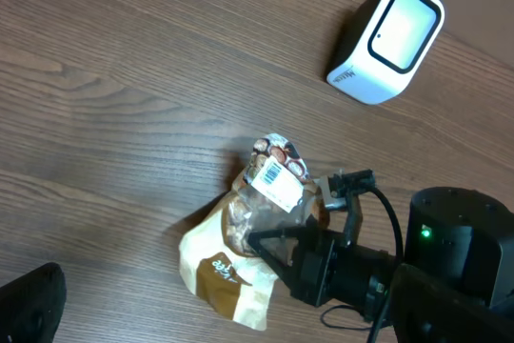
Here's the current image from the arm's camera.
Prompt: Is the small white barcode scanner at (388, 37) less than 6 in from the gripper's fingertips?
Options: No | Yes
Response: No

Prompt: Is the packet at (272, 199) less than 14 in from the gripper's fingertips?
Options: No | Yes
Response: Yes

